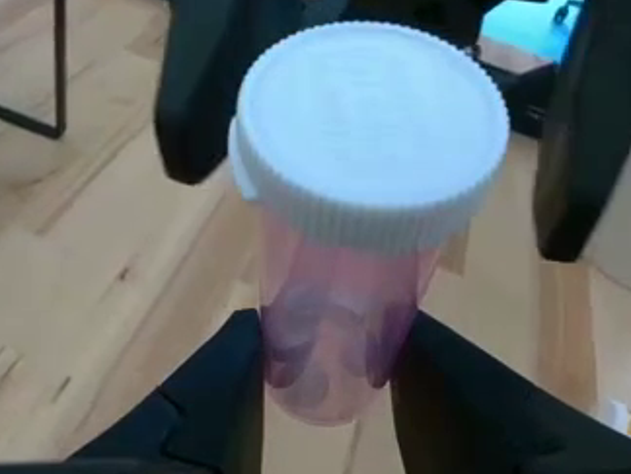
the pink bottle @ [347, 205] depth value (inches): 2.3
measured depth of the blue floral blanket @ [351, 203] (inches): blue floral blanket not visible
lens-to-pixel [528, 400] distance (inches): 2.9
